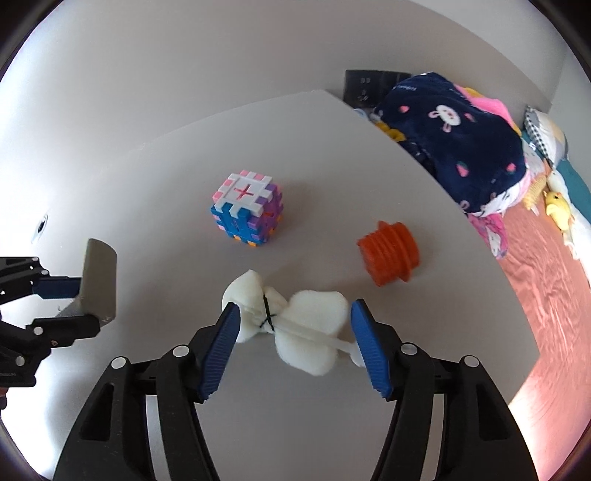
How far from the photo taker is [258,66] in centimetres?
25.4

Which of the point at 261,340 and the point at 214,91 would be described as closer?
the point at 261,340

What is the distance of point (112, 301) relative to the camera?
0.111 meters

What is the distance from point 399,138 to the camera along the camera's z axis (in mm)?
334

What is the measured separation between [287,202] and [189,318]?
0.126 m

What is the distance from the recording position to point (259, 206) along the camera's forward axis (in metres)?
0.145

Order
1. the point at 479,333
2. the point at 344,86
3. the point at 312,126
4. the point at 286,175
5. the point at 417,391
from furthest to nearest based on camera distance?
1. the point at 344,86
2. the point at 312,126
3. the point at 286,175
4. the point at 479,333
5. the point at 417,391

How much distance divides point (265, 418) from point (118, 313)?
14.9 centimetres

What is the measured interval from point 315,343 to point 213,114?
1.130 ft

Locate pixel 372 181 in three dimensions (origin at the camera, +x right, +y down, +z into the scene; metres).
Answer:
(0.074, -0.065, 0.208)

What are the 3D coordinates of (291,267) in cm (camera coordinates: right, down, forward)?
(-0.3, 1.4, 16.6)

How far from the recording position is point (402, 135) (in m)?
0.330

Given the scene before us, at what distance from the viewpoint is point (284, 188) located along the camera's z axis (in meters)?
0.205

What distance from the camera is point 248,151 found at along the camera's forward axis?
23.6 centimetres

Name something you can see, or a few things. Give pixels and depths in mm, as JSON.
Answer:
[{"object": "navy blanket", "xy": [454, 141], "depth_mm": 253}, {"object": "multicoloured puzzle cube", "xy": [248, 213], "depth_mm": 144}, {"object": "orange ribbed plug", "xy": [390, 252], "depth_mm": 132}]

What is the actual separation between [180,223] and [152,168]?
0.393ft

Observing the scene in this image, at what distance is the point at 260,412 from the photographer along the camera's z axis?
0.116m

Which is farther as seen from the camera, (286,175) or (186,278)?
(286,175)
